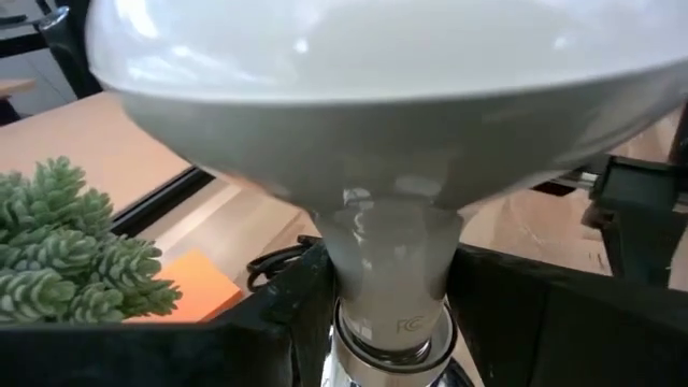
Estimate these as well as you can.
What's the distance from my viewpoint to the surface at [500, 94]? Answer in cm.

~4.4 cm

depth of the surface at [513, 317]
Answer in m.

~0.068 m

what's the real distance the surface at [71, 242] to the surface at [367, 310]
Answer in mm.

~116 mm

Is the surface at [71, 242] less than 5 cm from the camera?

nope

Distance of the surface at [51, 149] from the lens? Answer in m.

~0.575 m

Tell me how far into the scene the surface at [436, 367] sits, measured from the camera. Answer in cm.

~10.6 cm

